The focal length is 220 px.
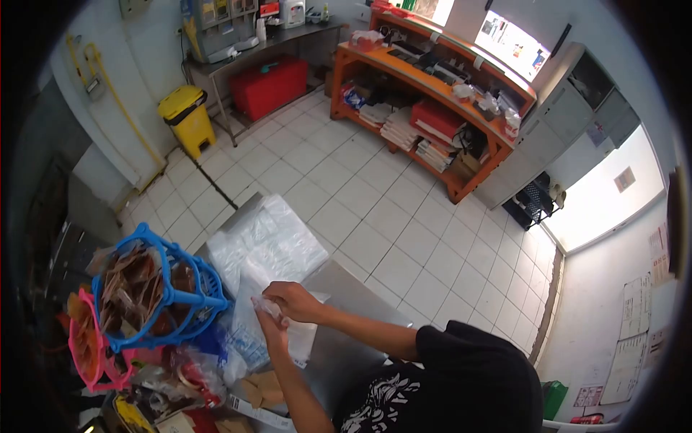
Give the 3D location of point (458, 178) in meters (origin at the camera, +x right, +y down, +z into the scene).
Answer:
(0.966, -0.369, 1.687)

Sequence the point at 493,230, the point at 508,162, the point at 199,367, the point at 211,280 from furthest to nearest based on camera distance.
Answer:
the point at 493,230 > the point at 508,162 > the point at 211,280 > the point at 199,367

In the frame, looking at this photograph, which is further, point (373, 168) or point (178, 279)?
point (373, 168)

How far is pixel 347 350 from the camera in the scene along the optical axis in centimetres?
59.7

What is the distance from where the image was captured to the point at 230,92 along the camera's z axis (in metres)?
1.729

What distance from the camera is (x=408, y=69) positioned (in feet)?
4.140

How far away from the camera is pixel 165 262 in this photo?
1.008 ft

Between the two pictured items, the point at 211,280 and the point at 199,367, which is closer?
the point at 199,367

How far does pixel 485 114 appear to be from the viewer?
1.131 meters

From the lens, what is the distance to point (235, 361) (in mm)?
488

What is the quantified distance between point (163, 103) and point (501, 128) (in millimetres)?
2711

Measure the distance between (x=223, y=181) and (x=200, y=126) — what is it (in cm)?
60.7

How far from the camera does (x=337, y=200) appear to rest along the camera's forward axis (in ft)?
5.794

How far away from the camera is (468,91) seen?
1.115 m

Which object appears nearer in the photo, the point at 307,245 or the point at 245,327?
the point at 245,327

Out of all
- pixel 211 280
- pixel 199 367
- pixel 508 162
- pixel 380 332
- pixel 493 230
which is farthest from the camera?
pixel 493 230

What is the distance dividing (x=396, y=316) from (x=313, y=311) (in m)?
0.323

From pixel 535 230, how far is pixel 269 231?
110.99 inches

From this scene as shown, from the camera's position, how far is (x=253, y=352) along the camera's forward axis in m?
0.502

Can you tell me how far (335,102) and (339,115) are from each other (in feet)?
0.447

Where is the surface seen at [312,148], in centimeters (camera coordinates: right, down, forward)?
(-30.2, -67.5, 195.3)

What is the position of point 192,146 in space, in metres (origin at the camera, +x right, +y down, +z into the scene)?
(-1.488, -0.733, 1.679)

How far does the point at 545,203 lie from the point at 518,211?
373 mm
